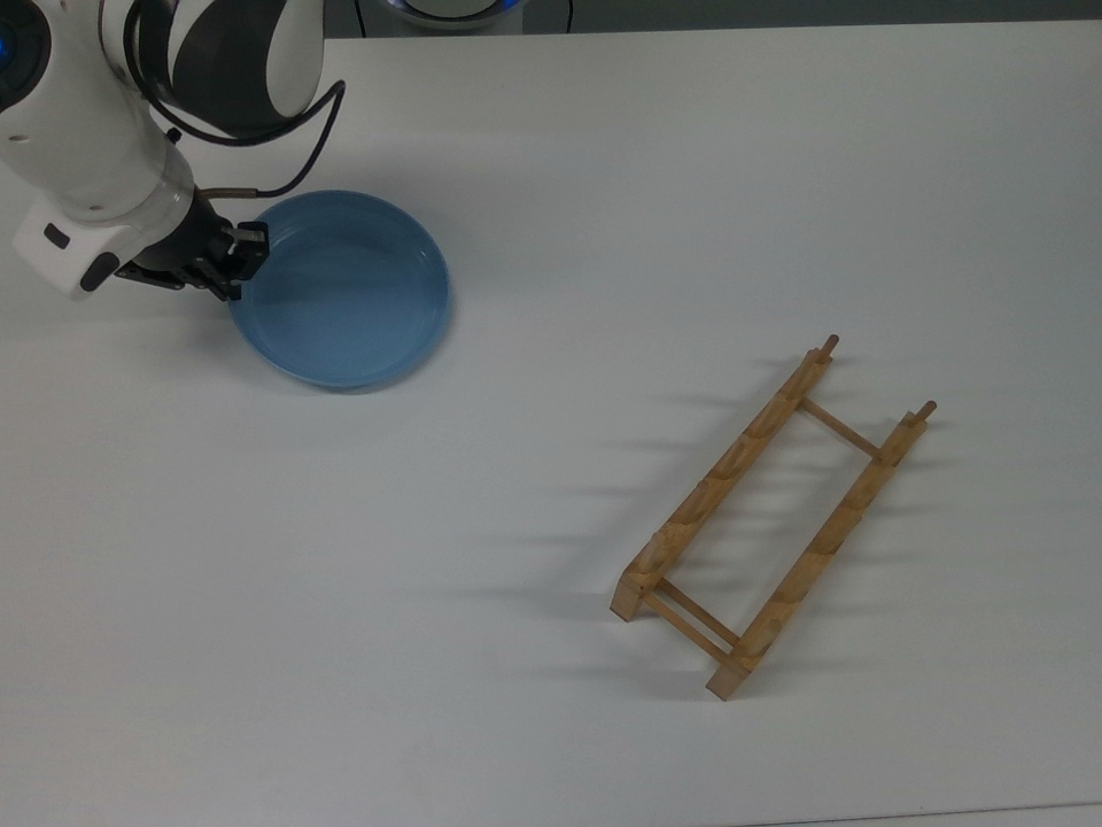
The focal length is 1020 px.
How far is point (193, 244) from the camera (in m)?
0.765
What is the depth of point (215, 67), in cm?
60.1
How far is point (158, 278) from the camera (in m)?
0.850
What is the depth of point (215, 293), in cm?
89.7
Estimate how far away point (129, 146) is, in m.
0.641
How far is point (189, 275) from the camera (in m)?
0.839
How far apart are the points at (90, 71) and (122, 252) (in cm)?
14.7
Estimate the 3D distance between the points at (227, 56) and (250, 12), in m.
0.030
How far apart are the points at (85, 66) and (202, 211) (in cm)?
18.3
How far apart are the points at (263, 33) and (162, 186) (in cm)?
14.5
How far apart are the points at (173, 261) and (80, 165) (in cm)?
15.3
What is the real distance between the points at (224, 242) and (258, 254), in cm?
2.9
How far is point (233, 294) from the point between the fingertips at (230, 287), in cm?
1.5
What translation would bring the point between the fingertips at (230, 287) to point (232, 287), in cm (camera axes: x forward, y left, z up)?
-2.1, -0.8, -0.3
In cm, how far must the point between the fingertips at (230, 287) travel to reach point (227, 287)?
2.8
